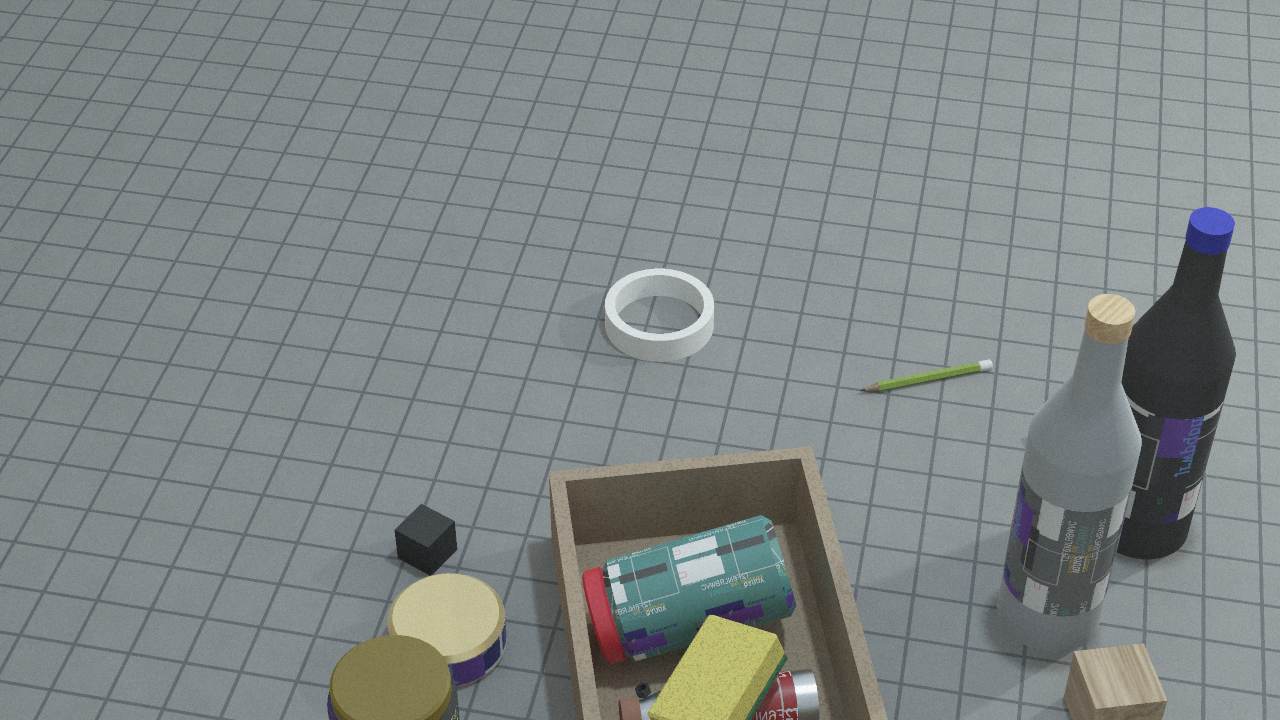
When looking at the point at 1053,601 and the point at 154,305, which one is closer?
the point at 1053,601

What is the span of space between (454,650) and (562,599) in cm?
9.2

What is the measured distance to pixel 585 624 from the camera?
55.97 inches

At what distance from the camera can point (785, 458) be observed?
60.61 inches

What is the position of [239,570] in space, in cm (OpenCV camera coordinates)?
(-30.4, 16.0, 155.7)

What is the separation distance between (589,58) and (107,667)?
2.763ft

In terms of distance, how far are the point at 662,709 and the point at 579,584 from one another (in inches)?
4.78

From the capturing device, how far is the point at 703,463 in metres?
1.54

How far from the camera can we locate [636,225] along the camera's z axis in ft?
6.11

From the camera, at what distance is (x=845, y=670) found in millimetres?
1437

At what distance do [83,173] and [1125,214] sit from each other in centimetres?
96.5

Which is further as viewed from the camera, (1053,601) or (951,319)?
(951,319)

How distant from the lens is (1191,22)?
2103 millimetres

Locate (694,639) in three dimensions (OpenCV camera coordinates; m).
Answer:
(0.037, 0.191, 1.405)

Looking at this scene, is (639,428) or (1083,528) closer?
(1083,528)

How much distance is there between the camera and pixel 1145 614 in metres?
1.53

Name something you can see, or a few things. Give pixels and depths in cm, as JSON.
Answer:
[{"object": "bottle", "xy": [1178, 390], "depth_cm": 144.5}]

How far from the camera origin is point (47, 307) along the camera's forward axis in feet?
5.83
